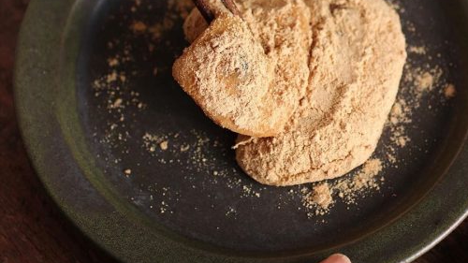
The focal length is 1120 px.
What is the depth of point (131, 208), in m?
0.453
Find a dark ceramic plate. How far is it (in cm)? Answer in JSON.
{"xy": [184, 154], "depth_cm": 46.7}
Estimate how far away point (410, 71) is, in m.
0.484
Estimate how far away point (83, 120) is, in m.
0.477
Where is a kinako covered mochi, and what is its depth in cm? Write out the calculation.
Location: (297, 74)
Endpoints: (173, 68), (400, 78)
Span in the image = √((400 - 173)² + (78 - 68)²) = 227 px
Real span ≈ 9.3 cm
Depth = focal length · real span / span in the image = 1120 · 9.3 / 227 = 45.9 cm
